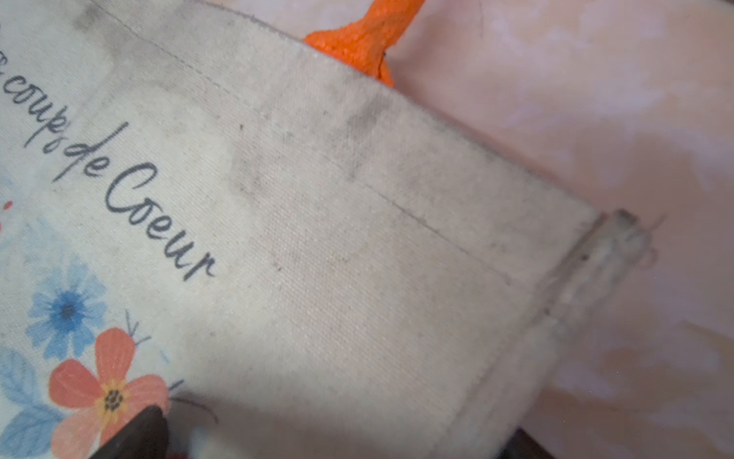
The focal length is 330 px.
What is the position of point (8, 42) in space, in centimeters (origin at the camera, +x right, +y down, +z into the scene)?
(-16.0, -7.8, 12.4)

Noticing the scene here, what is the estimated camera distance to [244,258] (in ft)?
0.310

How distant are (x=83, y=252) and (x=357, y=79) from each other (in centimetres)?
10.8

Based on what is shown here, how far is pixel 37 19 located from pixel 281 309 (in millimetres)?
166

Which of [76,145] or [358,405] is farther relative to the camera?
[76,145]

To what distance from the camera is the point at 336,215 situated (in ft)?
0.310

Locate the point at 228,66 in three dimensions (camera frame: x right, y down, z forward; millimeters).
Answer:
(-49, -53, 110)

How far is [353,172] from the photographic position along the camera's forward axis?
0.097 meters

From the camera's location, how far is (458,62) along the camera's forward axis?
13.3 centimetres

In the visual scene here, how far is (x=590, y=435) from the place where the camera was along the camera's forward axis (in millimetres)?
101

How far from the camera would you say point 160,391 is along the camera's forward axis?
9.2 cm

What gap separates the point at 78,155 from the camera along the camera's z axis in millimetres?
108

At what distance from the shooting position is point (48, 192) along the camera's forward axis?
0.106 m

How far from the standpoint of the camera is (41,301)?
3.91 inches

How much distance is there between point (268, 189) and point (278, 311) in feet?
0.113

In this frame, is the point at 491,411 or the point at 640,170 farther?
the point at 640,170

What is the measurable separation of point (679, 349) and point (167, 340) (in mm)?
150

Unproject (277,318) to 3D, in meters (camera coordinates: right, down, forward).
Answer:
(-0.026, 0.024, 0.092)

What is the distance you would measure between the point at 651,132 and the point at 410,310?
0.101m

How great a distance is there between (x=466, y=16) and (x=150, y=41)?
12.5cm
